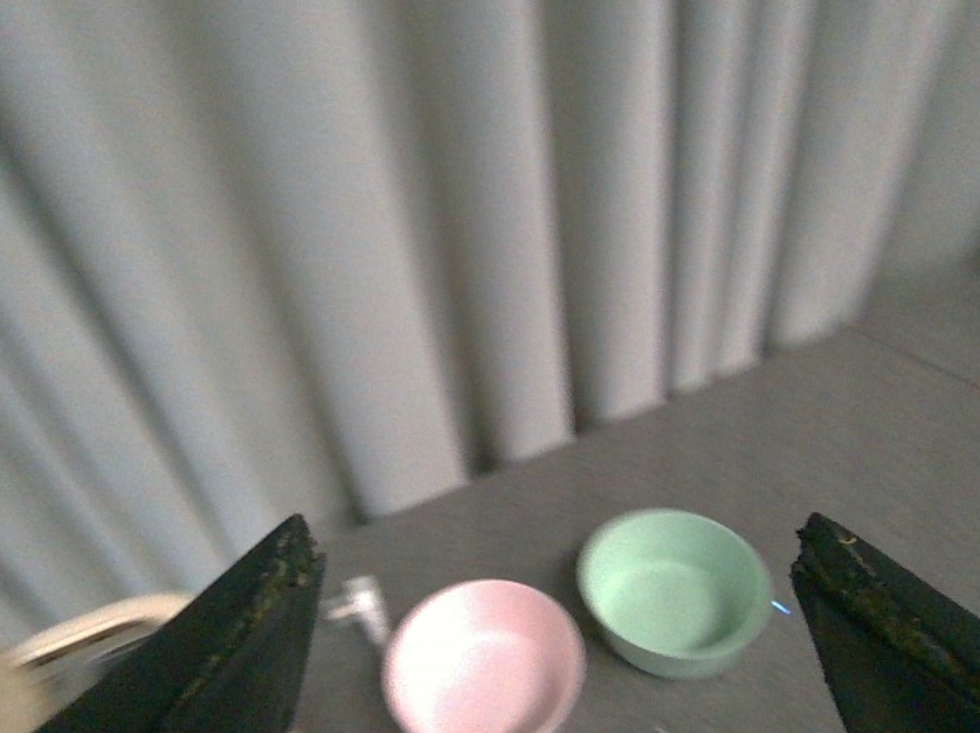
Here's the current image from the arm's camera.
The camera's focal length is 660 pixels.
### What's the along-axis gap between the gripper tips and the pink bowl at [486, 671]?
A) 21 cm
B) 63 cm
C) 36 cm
A

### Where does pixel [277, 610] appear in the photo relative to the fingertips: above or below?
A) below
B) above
A

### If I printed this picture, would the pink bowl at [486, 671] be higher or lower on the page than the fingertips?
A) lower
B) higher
A

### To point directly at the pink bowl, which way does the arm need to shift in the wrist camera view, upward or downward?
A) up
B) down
B

